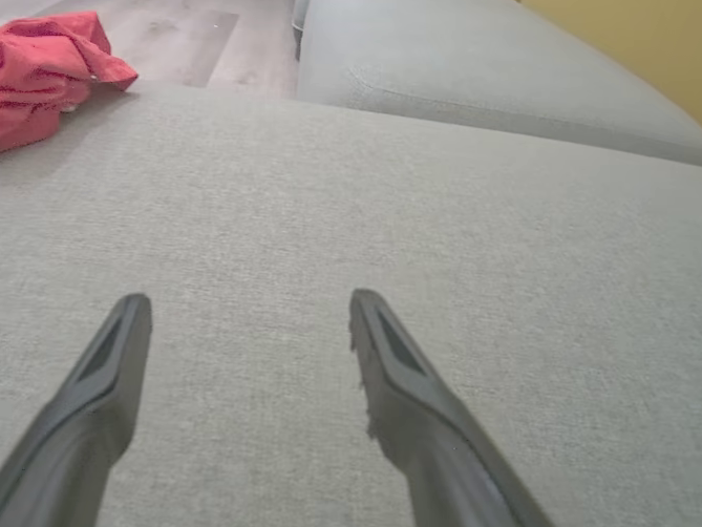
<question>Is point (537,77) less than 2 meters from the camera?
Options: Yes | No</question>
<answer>Yes</answer>
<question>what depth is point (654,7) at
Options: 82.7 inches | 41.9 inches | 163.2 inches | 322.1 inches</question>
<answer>41.9 inches</answer>
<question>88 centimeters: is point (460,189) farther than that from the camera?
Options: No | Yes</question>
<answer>No</answer>
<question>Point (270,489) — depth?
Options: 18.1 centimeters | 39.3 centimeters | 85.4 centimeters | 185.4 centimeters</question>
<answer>18.1 centimeters</answer>
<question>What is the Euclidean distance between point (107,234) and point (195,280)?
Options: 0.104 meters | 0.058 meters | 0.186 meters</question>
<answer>0.058 meters</answer>
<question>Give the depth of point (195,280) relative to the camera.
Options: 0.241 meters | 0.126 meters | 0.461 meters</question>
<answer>0.241 meters</answer>
